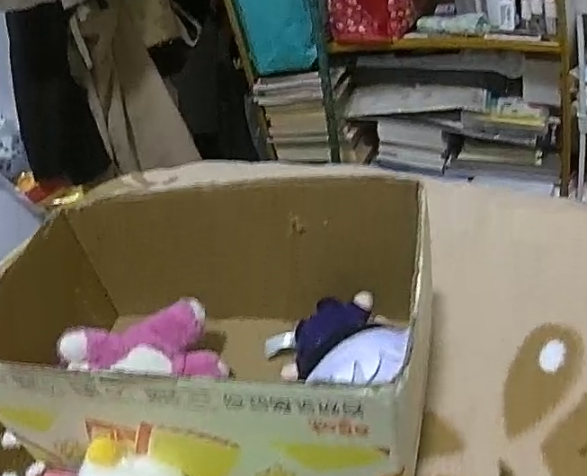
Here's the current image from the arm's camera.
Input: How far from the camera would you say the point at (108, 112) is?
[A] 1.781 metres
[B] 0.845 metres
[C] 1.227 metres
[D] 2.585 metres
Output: C
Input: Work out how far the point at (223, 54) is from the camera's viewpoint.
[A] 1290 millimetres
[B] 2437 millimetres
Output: A
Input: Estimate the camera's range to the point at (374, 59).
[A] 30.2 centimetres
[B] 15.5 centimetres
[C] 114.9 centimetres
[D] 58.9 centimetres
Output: C
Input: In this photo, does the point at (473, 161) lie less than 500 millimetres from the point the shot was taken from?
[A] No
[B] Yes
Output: A
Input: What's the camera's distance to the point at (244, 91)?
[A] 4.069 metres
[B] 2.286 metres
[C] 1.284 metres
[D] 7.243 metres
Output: C
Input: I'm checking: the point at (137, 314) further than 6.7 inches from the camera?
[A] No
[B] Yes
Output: B
